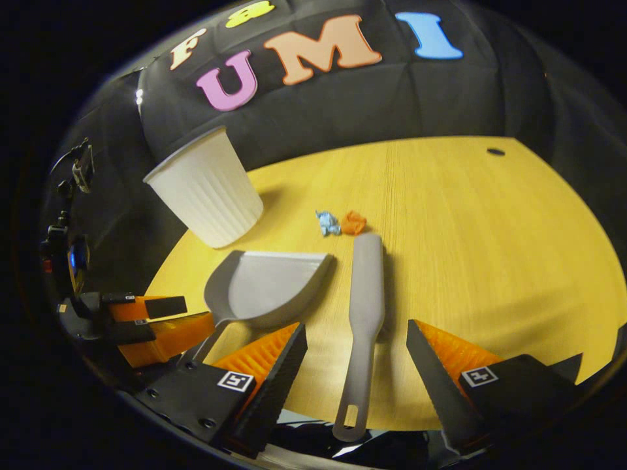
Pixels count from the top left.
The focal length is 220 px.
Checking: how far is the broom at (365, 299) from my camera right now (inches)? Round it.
Roughly 7 inches.
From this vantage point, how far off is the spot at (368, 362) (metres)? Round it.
About 0.13 metres.
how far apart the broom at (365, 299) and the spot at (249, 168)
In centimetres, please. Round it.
Roughly 78 centimetres.
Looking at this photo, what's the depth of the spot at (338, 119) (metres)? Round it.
The depth is 0.58 metres.
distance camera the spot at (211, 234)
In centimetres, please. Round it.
Close to 40 centimetres.
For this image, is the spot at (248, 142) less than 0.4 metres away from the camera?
Nope.
